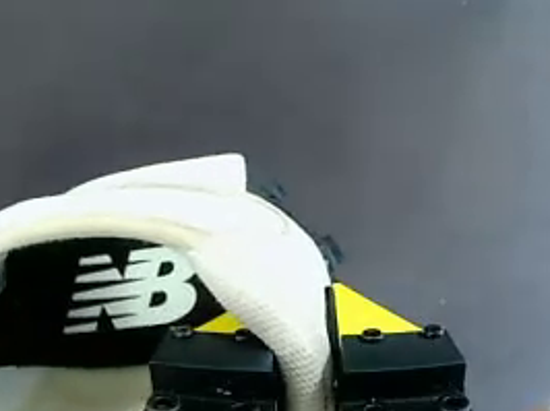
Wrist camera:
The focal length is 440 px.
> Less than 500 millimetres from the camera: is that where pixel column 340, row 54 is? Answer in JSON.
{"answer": true}
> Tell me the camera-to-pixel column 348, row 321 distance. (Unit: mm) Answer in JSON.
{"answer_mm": 99}
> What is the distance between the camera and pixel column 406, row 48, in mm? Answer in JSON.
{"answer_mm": 372}
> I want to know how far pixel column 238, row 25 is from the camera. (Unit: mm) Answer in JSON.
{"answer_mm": 333}
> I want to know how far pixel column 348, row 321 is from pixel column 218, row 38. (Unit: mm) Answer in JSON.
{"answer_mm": 289}
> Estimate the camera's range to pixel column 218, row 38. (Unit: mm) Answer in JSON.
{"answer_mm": 330}
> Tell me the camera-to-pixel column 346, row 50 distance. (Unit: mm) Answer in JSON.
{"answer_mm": 358}
